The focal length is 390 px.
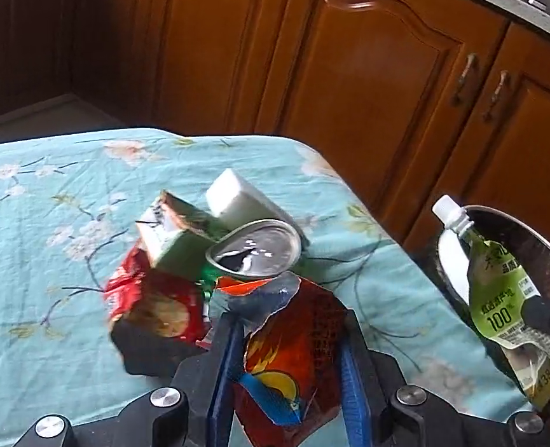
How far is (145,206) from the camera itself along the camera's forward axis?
36.0 cm

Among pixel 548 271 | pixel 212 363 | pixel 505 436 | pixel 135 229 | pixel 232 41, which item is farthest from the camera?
pixel 232 41

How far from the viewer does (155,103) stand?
1.22 metres

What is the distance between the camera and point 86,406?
203 millimetres

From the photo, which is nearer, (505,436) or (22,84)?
(505,436)

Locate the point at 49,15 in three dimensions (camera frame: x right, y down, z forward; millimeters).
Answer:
(-848, -767, 1187)

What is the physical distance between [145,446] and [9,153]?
421mm

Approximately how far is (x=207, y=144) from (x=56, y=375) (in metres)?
0.32

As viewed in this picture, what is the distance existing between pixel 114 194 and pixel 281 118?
687 mm

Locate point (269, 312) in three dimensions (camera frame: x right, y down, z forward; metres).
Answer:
(-0.002, 0.025, 0.111)

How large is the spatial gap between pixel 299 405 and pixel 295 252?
128 millimetres

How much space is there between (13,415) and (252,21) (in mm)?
947

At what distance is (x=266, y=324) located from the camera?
10.9 centimetres

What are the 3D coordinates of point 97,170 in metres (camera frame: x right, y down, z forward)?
(-0.182, -0.053, 0.384)

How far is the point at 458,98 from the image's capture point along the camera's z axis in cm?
72.0

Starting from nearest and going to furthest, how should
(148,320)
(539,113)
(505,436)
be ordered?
1. (505,436)
2. (148,320)
3. (539,113)

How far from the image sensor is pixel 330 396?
0.361 ft

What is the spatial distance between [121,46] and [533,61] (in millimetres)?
1216

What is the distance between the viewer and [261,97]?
3.257ft

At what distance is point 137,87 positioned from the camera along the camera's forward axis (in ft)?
4.09

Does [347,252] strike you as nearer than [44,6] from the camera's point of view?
Yes

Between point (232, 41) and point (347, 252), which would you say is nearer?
point (347, 252)

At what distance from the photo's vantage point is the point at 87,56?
1345 millimetres
